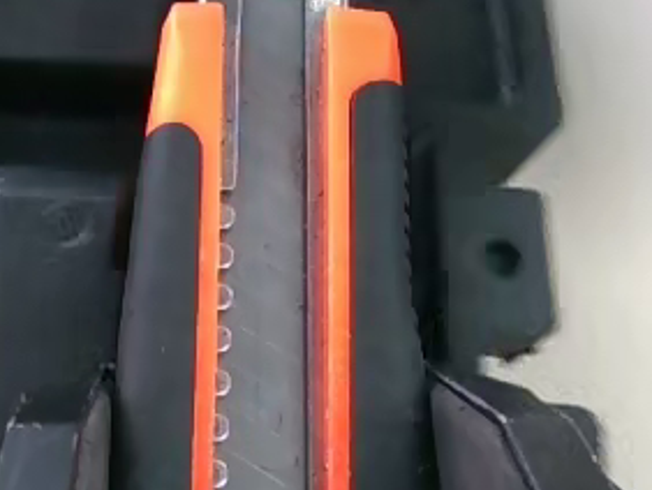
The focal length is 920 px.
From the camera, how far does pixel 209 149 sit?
0.10m

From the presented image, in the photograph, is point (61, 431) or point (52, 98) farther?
point (52, 98)

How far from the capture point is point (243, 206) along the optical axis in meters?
0.10

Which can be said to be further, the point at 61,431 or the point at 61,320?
the point at 61,320

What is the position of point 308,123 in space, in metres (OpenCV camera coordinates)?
(-0.002, -0.013, 0.105)

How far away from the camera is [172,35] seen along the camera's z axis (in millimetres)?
104

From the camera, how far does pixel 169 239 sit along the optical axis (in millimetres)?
93

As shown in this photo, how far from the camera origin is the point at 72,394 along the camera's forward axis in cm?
8.2

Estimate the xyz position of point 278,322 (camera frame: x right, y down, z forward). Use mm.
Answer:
(-5, 8, 96)

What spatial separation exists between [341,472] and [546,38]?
0.229ft

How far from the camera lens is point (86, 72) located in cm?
13.0

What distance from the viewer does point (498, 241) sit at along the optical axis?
4.58 inches

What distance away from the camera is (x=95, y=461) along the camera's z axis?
3.06 inches

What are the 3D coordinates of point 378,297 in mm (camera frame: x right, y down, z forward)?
(5, 5, 95)

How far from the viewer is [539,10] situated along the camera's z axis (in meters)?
0.13

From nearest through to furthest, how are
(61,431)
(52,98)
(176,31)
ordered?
(61,431), (176,31), (52,98)

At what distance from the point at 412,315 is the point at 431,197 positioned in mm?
19

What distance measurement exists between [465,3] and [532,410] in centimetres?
7.1

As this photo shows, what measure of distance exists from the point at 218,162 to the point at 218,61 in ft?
0.04

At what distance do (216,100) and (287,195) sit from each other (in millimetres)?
13

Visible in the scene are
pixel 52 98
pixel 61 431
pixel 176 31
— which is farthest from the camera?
pixel 52 98

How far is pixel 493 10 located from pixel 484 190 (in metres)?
0.03
